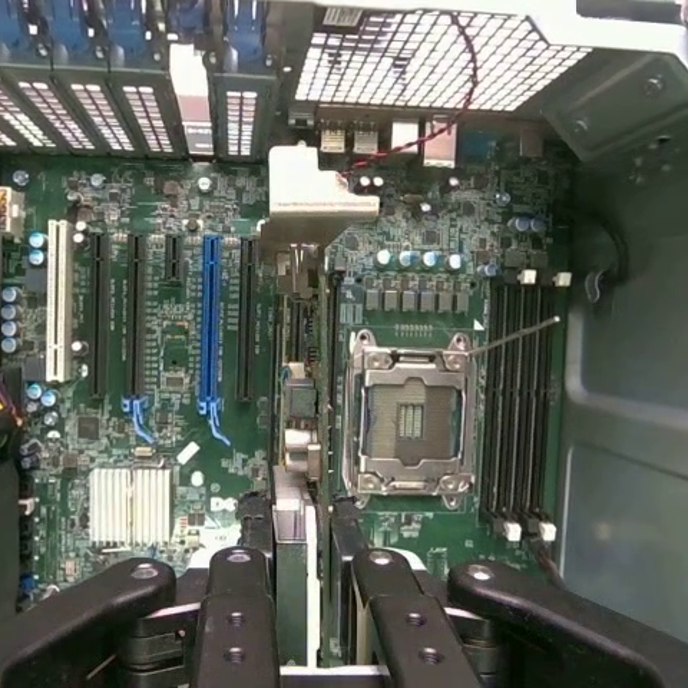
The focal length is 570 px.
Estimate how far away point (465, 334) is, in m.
0.32
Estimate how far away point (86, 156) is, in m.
0.31
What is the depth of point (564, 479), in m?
0.32
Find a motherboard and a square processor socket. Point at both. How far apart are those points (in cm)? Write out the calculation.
Motherboard: at (185, 373), depth ≈ 31.4 cm
Square processor socket: at (412, 397), depth ≈ 32.0 cm
Offset in the image plane ≈ 12.8 cm
Depth offset = 32.0 − 31.4 = 0.6 cm
Total distance = √(offset in the image plane² + depth offset²) = √(12.8² + 0.6²) = 12.8 cm
